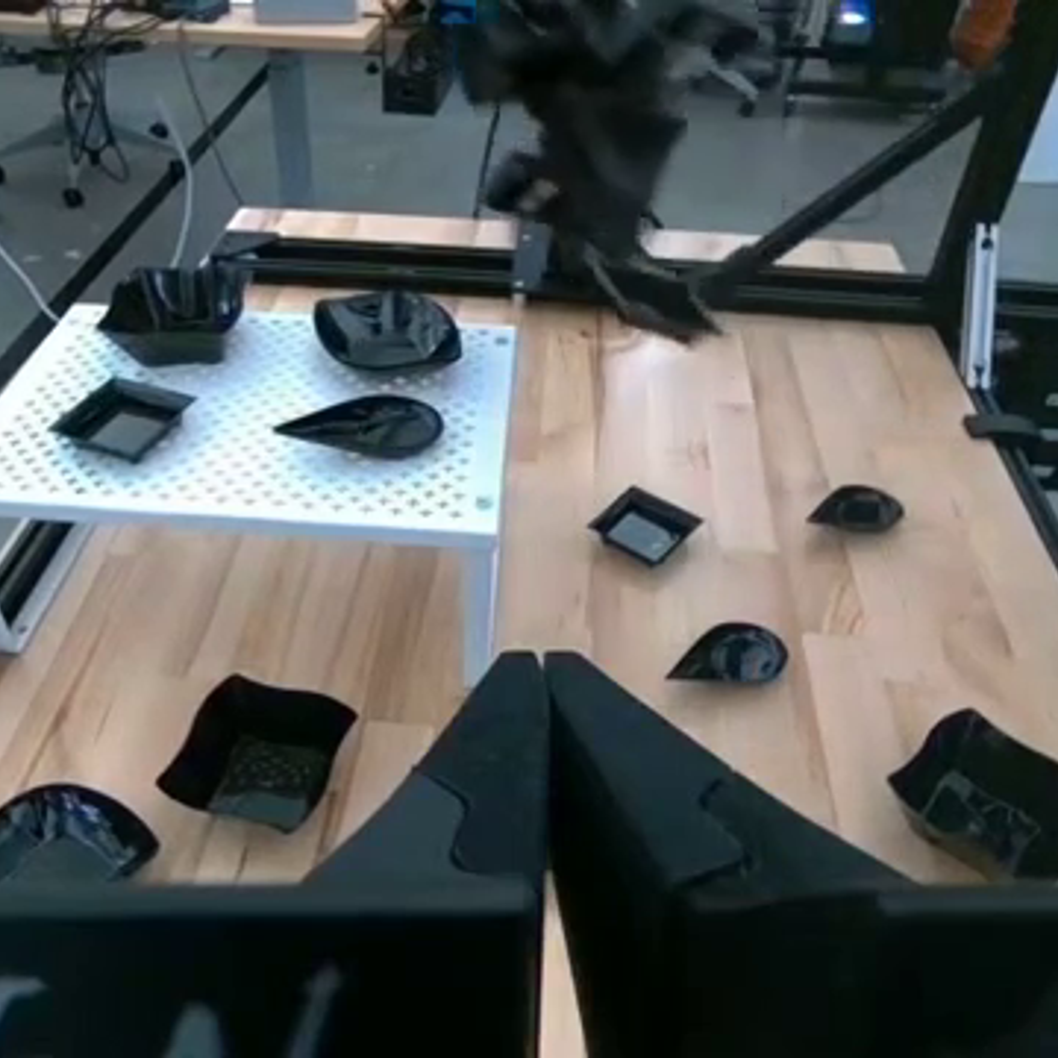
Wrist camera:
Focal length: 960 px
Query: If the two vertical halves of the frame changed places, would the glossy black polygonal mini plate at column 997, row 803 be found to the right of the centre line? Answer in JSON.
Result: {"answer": "no"}
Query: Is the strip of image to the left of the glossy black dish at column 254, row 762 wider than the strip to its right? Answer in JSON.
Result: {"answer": "no"}
